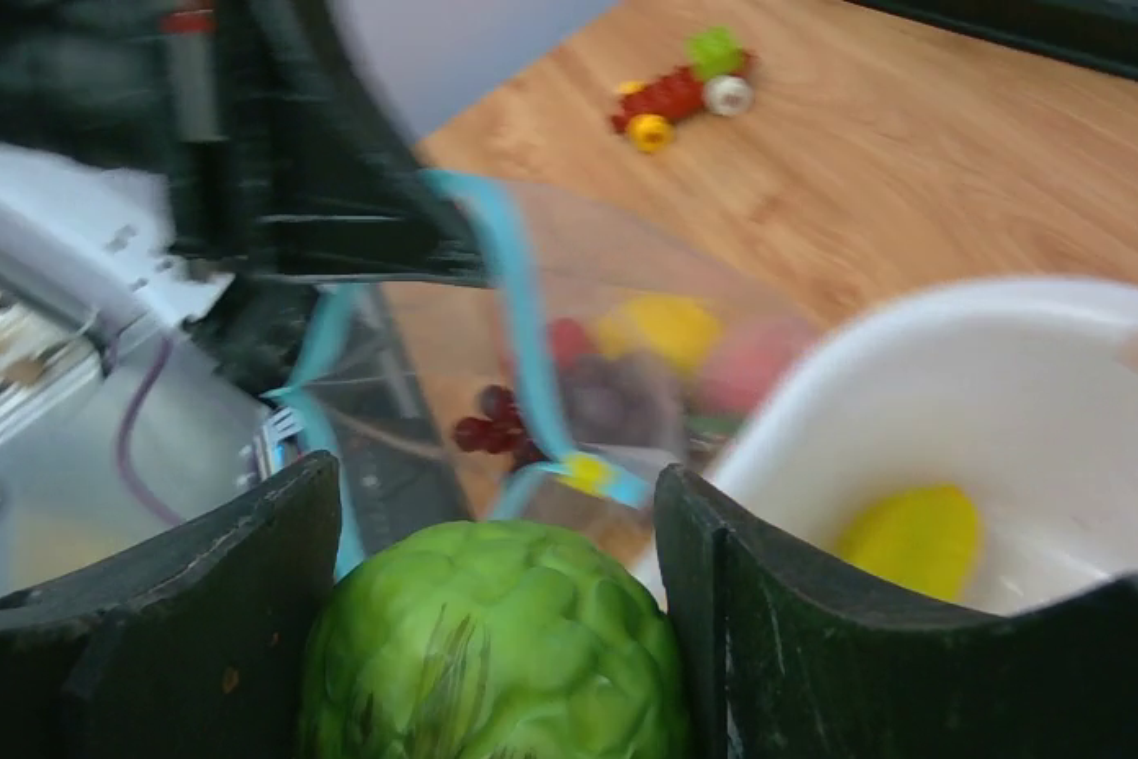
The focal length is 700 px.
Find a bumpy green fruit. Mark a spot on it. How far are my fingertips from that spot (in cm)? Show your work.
Where the fingertips would meet: pixel (498, 473), depth ≈ 14.9 cm
Bumpy green fruit: pixel (494, 655), depth ≈ 9.3 cm
Forward = object depth − fingertip depth = 9.3 − 14.9 = -5.6 cm
Right of the fingertips ≈ 0.2 cm
Down from the fingertips ≈ 1.7 cm
Total distance = √(forward² + right² + down²) = √((-5.6)² + 0.2² + 1.7²) = 5.9 cm
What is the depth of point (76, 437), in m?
0.706
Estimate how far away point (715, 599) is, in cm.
9.5
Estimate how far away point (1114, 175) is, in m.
0.398
